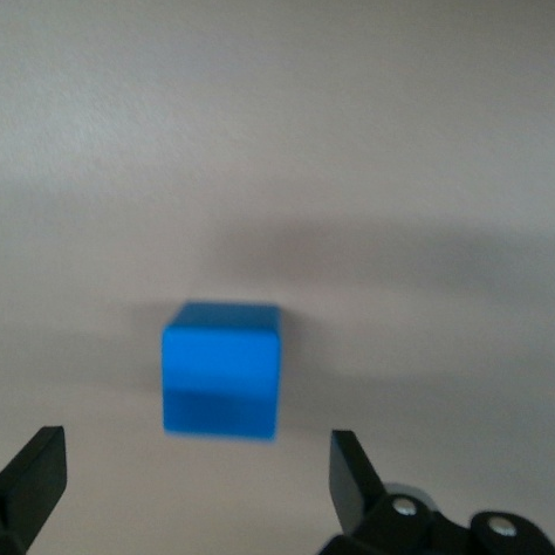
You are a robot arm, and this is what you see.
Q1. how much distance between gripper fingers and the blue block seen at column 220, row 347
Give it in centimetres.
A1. About 4 centimeters

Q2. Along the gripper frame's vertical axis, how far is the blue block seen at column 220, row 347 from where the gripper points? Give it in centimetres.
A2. 3 centimeters up

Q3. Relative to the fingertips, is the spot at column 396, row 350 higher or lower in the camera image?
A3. Higher

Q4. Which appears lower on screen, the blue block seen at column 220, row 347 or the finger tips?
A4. The finger tips

